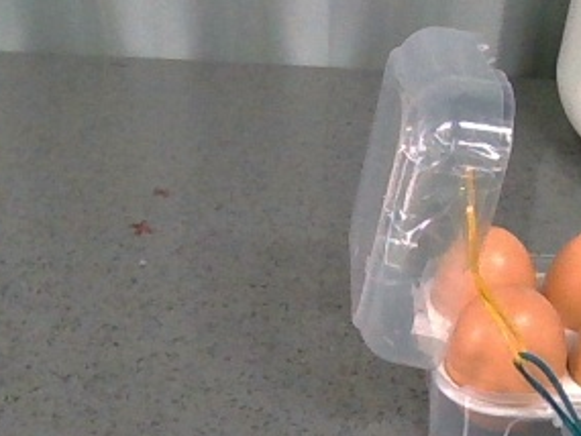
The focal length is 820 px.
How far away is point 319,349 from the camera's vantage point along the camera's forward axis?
0.351 metres

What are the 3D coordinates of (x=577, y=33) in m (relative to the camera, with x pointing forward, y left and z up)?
(0.547, -0.192, 0.123)

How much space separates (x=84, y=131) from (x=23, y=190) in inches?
4.43

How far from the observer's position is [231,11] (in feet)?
2.463

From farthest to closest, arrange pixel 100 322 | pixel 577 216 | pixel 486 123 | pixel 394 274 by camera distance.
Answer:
pixel 577 216, pixel 100 322, pixel 394 274, pixel 486 123

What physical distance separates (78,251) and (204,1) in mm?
375

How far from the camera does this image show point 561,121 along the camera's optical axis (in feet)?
2.184

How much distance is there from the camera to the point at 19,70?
0.762 metres

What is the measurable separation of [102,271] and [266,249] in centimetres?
8.4

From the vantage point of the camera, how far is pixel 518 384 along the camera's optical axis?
264 millimetres

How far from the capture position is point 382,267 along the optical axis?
26.2 centimetres

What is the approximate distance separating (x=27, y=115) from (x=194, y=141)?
14.2cm

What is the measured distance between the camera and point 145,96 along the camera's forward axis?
0.703 m

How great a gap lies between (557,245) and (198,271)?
199 mm

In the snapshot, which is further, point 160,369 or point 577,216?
point 577,216

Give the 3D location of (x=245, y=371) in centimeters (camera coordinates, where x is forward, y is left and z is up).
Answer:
(33.8, 1.9, -6.4)

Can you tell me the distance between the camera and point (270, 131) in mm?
625

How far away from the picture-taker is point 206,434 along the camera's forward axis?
0.985ft

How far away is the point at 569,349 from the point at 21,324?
237mm

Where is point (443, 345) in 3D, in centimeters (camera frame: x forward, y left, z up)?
(27.8, -5.3, -4.4)

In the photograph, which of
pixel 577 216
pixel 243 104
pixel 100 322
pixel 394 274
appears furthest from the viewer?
pixel 243 104

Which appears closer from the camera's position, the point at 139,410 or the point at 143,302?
the point at 139,410
